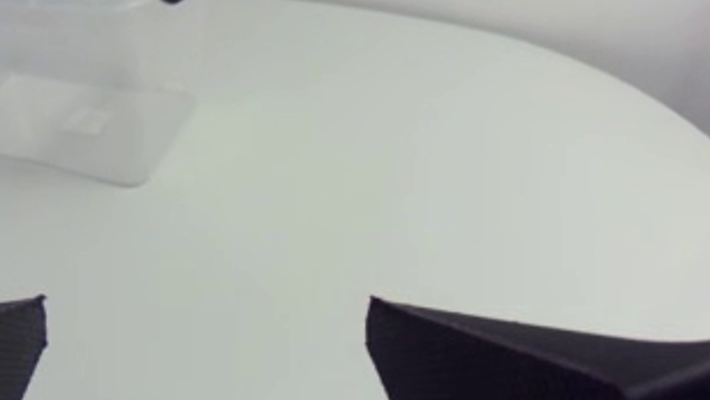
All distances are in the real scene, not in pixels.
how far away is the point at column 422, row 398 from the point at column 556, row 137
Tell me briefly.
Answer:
approx 493 millimetres
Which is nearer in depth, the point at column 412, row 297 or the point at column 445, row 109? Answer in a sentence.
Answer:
The point at column 412, row 297 is in front.
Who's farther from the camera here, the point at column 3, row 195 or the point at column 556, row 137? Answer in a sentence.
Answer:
The point at column 556, row 137 is further away.
